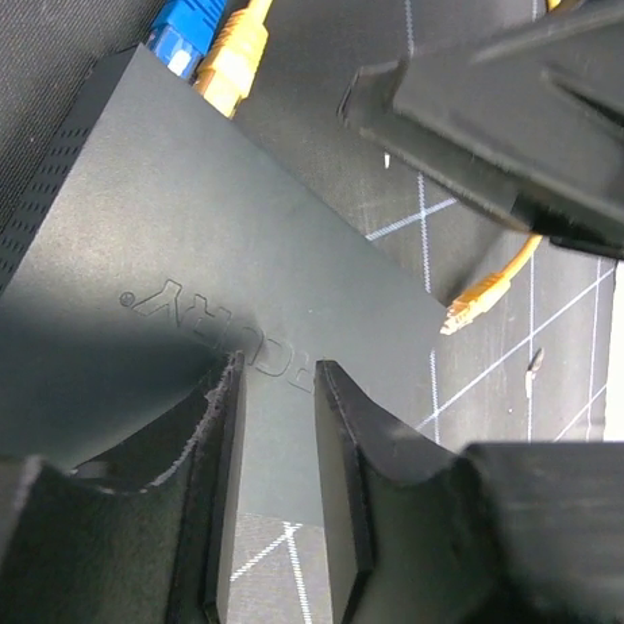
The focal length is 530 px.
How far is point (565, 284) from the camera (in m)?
0.357
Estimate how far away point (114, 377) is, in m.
0.127
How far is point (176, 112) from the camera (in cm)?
12.5
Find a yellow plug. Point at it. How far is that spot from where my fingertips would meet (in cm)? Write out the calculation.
Where the fingertips would meet: pixel (278, 367), depth ≈ 14.9 cm
Yellow plug: pixel (227, 70), depth ≈ 14.4 cm
Ahead = object depth - fingertip depth = 14.4 - 14.9 = -0.5 cm
Right of the fingertips ≈ -1.4 cm
Down from the fingertips ≈ -8.1 cm
Total distance = √(ahead² + right² + down²) = √((-0.5)² + (-1.4)² + (-8.1)²) = 8.2 cm
